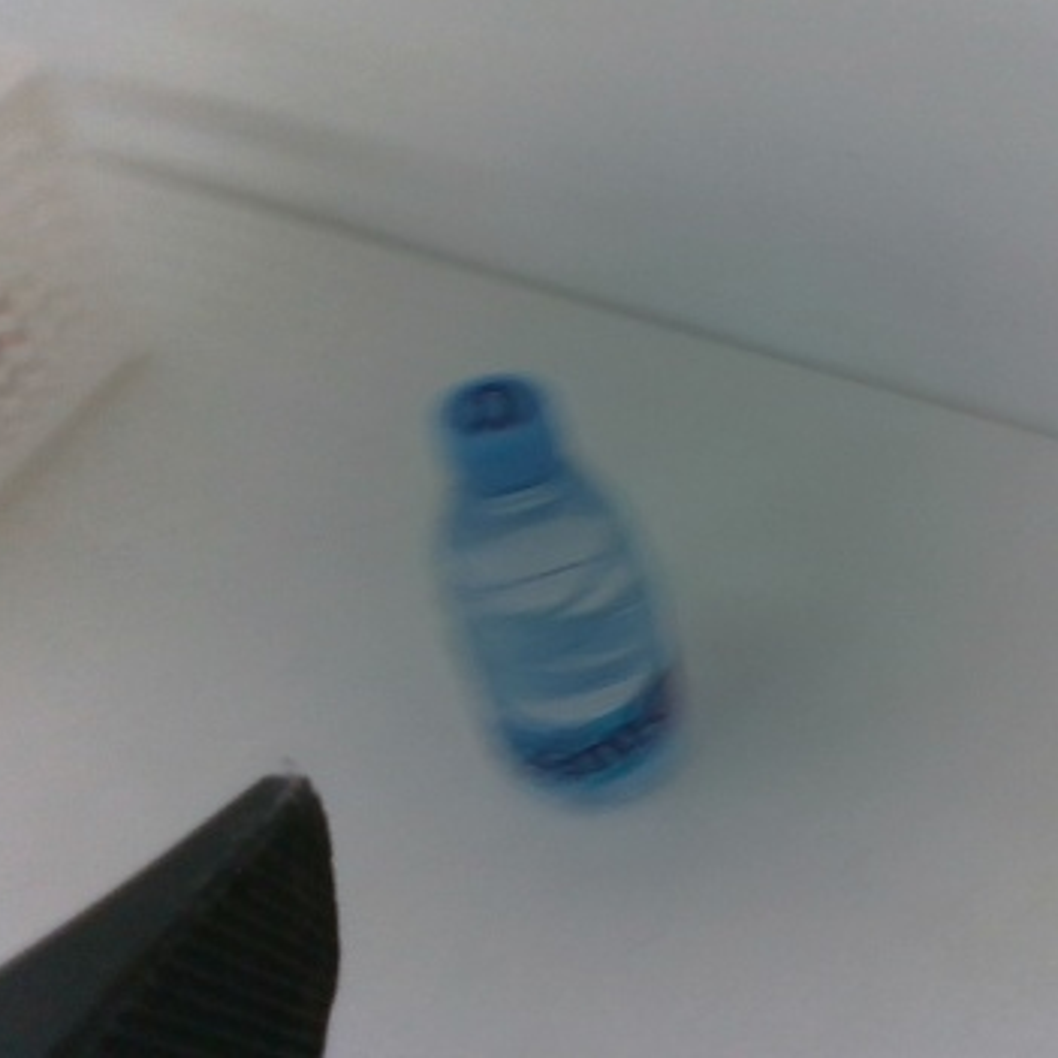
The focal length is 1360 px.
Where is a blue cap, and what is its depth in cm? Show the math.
Pixel: (498, 429)
Edge pixels: (482, 376), (513, 490)
Span in the image = √((513 − 482)² + (490 − 376)²) = 118 px
True span ≈ 3.1 cm
Distance from the camera = focal length × true span ÷ span in the image = 1360 × 3.1 ÷ 118 = 35.7 cm
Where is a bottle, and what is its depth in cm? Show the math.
Pixel: (550, 595)
Edge pixels: (456, 623), (636, 555)
Span in the image = √((636 − 456)² + (623 − 555)²) = 192 px
True span ≈ 5.5 cm
Distance from the camera = focal length × true span ÷ span in the image = 1360 × 5.5 ÷ 192 = 39.0 cm
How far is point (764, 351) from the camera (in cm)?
60.9
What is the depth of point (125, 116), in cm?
70.4
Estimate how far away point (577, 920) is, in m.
0.426
